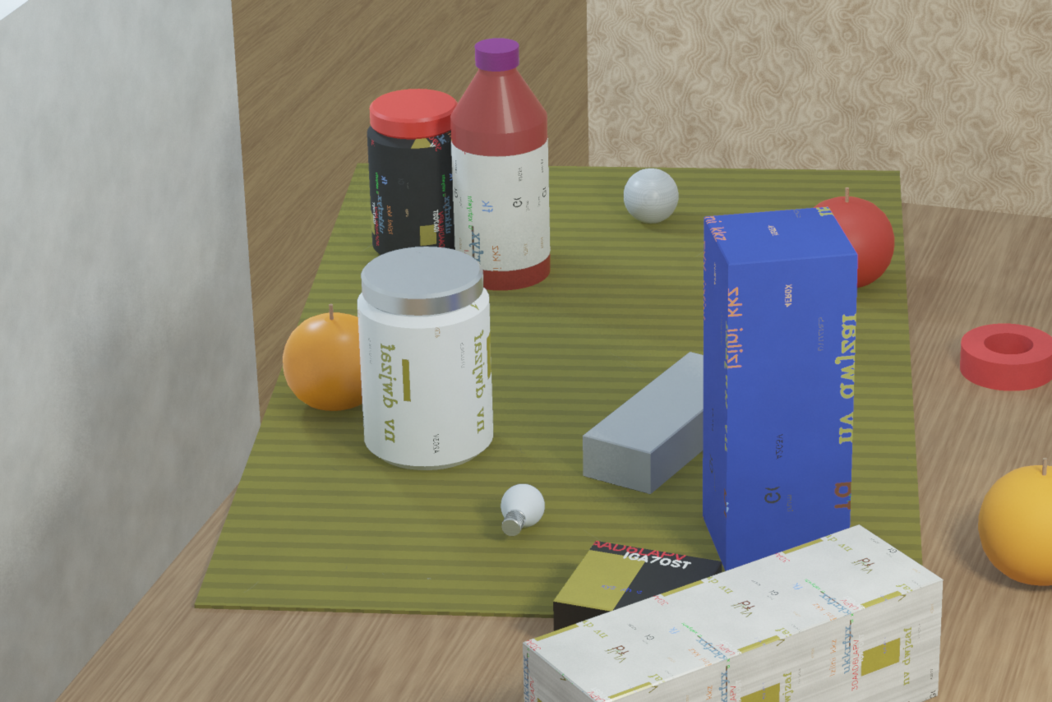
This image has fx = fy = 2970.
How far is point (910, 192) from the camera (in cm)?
245.8
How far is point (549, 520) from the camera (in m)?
1.77
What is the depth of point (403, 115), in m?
2.06
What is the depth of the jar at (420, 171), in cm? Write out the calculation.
True size ≈ 5.9 cm
Opposite edges: (369, 171), (452, 172)
Apparent size = √((452 - 369)² + (172 - 171)²) = 83 px
Distance = focal length × true size / apparent size = 2970 × 5.9 / 83 = 211.1 cm
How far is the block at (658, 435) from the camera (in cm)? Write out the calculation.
True size ≈ 5.6 cm
Opposite edges: (630, 399), (683, 466)
Apparent size = √((683 - 630)² + (466 - 399)²) = 85 px
Distance = focal length × true size / apparent size = 2970 × 5.6 / 85 = 195.7 cm
